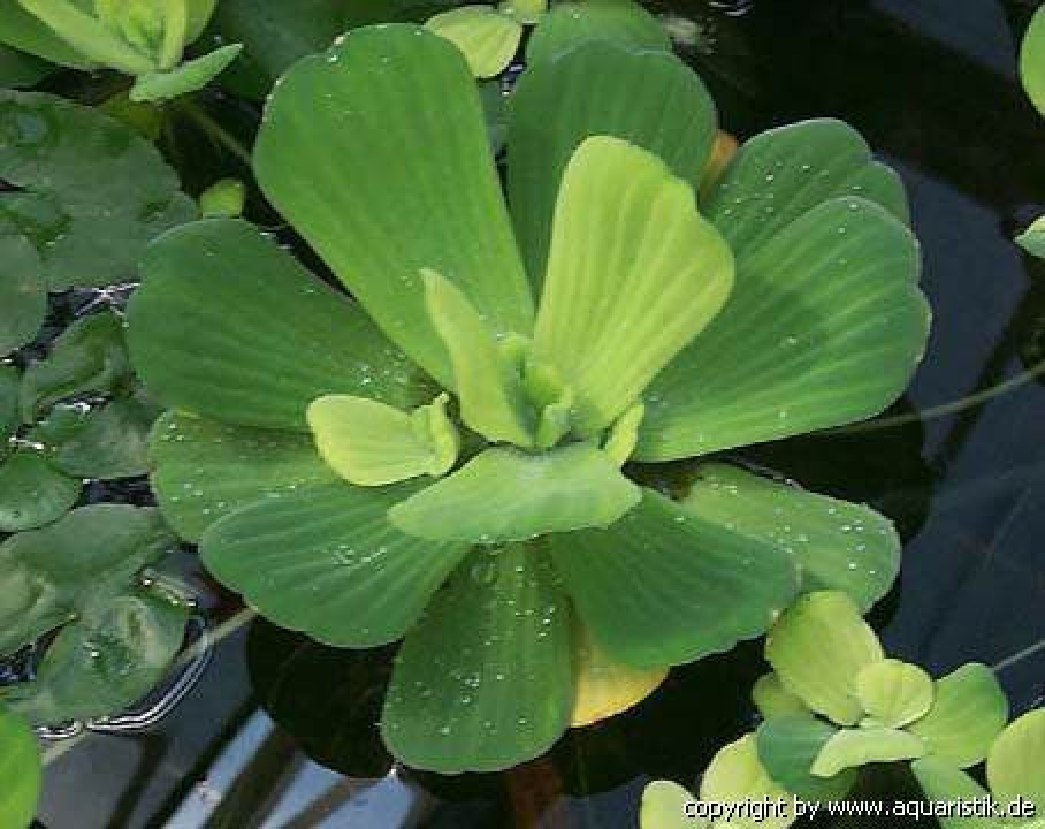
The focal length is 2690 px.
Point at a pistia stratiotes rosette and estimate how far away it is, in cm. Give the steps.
Position in the image: (523, 378)
Edges: (157, 447), (924, 302)
Size in pixels = sqrt((924 - 157)^2 + (447 - 302)^2) = 781 px
True size ≈ 14.8 cm
Depth = focal length * true size / size in pixels = 2690 * 14.8 / 781 = 51.0 cm
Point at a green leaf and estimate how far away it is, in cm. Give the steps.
Position in the image: (394, 183)
Edges: (334, 49), (449, 381)
Size in pixels = sqrt((449 - 334)^2 + (381 - 49)^2) = 351 px
True size ≈ 6.8 cm
Depth = focal length * true size / size in pixels = 2690 * 6.8 / 351 = 52.1 cm
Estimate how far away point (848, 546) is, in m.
0.503
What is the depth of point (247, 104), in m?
0.600
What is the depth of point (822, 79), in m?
0.609
